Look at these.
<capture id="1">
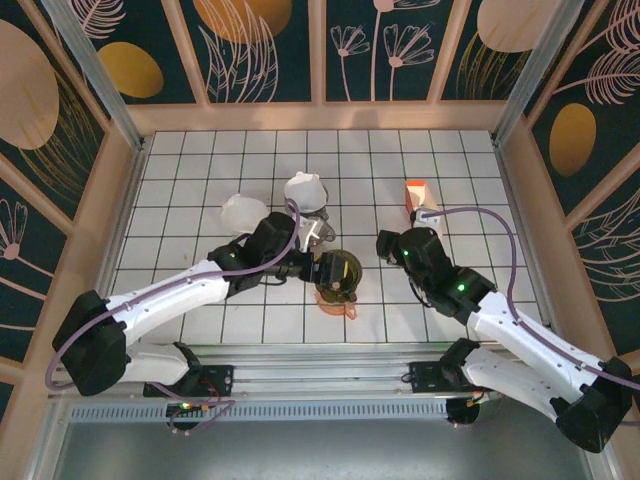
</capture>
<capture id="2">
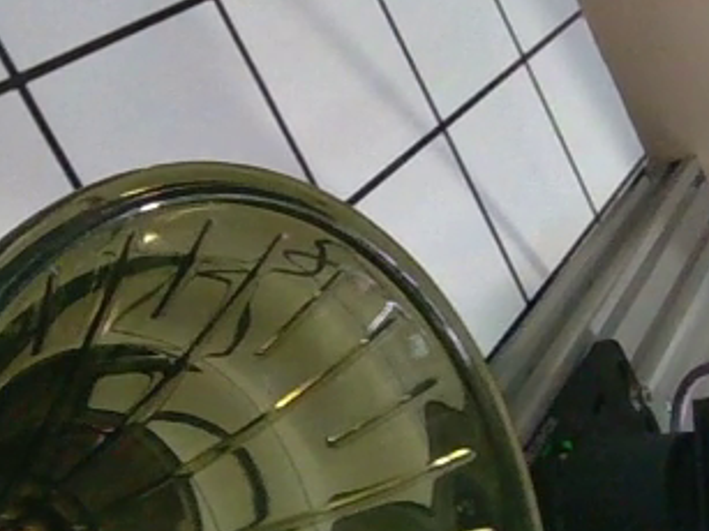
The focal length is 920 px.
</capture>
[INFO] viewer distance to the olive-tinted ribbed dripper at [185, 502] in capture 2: 164 millimeters
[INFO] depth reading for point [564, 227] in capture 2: 511 millimeters
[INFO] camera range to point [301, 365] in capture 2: 147 millimeters
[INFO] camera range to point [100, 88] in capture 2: 297 millimeters
